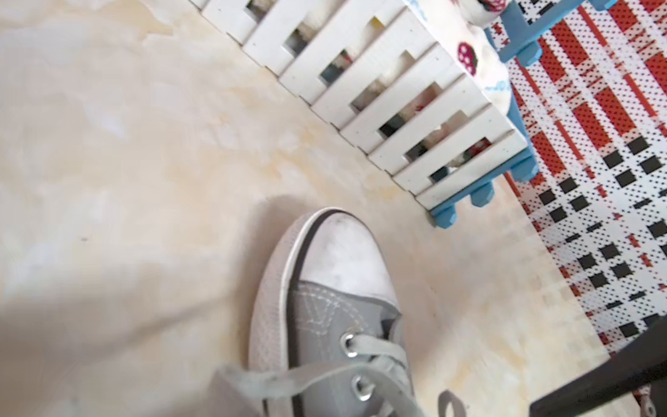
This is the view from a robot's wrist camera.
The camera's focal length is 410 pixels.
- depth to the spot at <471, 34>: 0.342 metres.
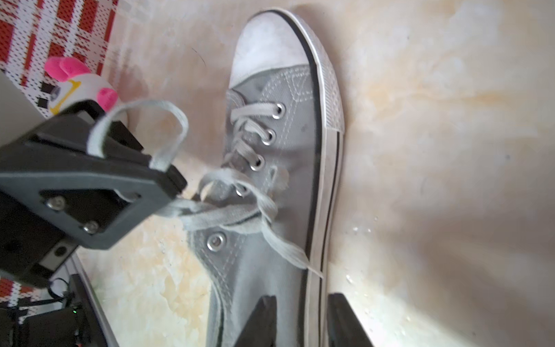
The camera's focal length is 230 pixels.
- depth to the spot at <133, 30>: 0.458 metres.
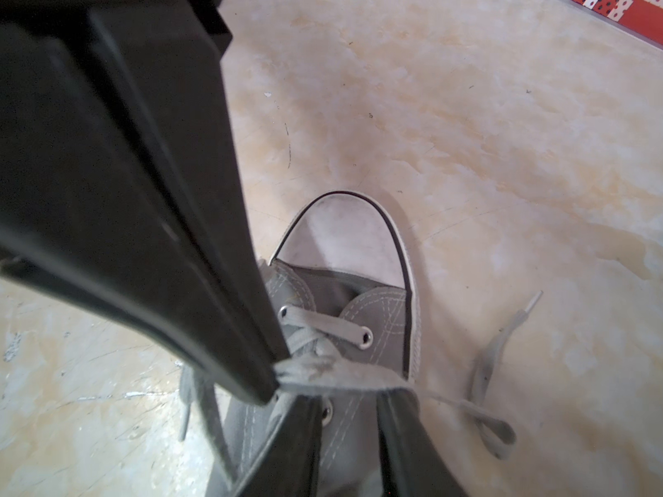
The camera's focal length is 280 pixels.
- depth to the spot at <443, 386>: 0.150 metres.
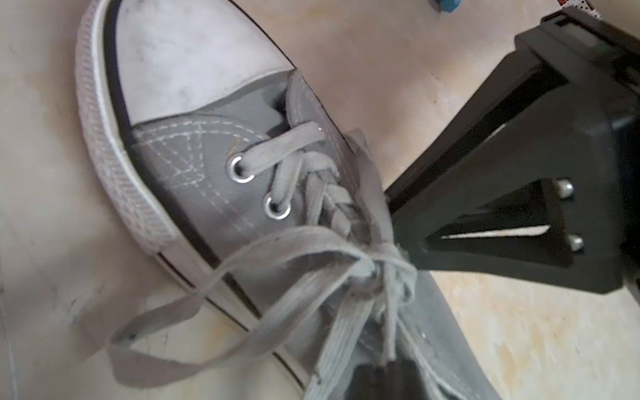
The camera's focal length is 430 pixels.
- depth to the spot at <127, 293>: 0.154 metres.
